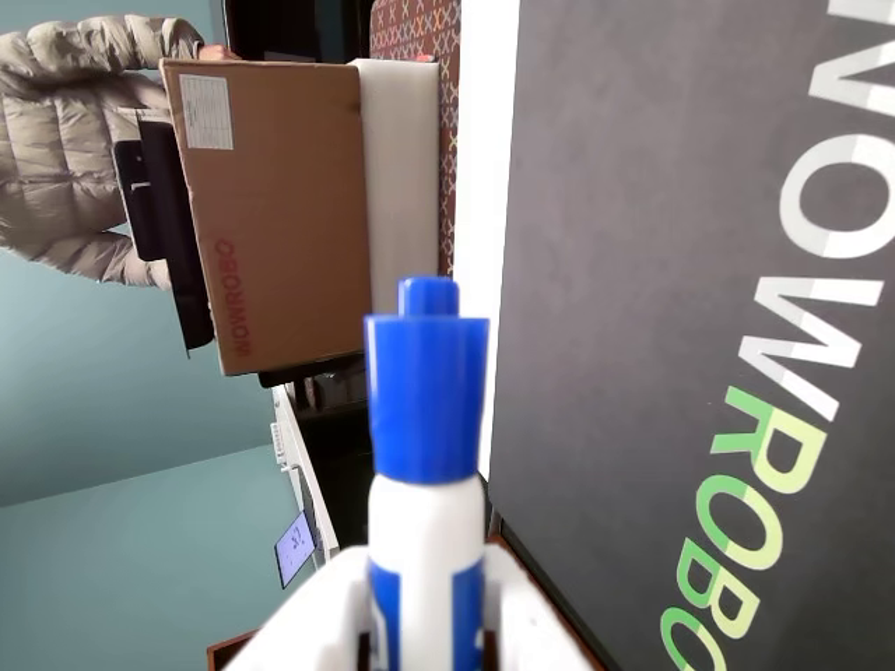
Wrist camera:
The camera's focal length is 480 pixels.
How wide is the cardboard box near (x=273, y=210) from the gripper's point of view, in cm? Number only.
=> 20.0
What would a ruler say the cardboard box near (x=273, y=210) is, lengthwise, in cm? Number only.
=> 36.7
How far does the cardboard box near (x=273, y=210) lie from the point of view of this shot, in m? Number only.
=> 0.582
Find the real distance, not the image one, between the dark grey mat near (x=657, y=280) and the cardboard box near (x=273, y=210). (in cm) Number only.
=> 48.8
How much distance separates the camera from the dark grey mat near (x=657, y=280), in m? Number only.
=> 0.221
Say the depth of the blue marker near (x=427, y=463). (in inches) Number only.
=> 3.3
